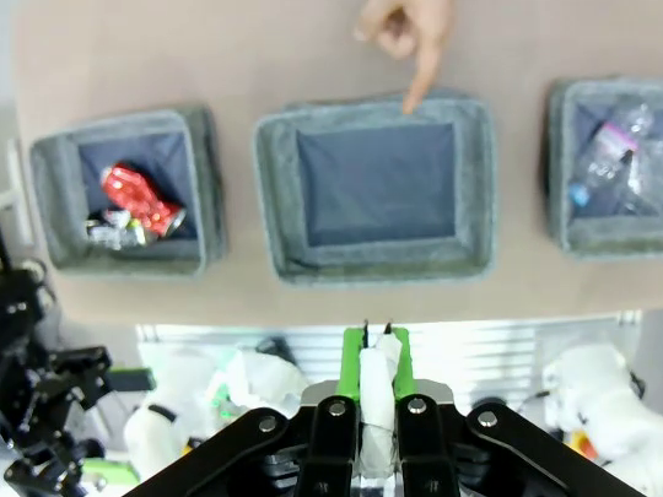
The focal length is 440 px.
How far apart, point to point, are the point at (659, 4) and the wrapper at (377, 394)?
Approximately 0.675 m.

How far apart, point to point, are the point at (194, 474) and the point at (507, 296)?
Approximately 0.612 m.

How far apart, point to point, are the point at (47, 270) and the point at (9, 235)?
Approximately 0.269 m.

